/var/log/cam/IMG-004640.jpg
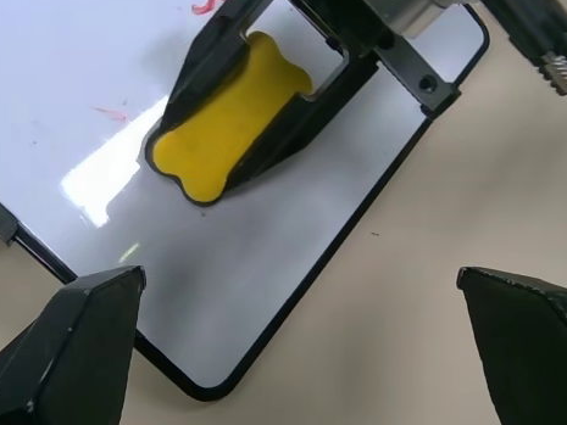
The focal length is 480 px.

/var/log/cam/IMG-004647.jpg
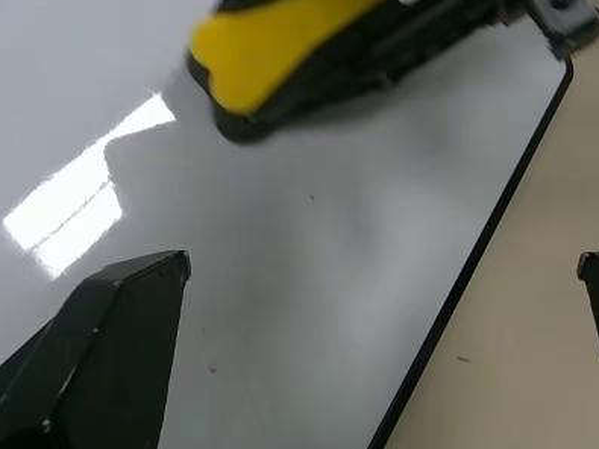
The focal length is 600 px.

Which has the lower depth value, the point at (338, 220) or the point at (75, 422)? The point at (75, 422)
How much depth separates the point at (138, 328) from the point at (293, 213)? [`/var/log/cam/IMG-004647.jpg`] 9.6 centimeters
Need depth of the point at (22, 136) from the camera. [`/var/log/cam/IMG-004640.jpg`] 16.5 centimeters
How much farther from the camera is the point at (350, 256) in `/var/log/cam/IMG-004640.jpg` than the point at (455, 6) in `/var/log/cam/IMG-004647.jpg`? 5.9 centimeters
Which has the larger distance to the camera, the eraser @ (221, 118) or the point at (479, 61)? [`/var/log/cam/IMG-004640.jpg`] The point at (479, 61)
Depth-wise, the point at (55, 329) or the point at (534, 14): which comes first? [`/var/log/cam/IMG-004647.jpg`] The point at (55, 329)
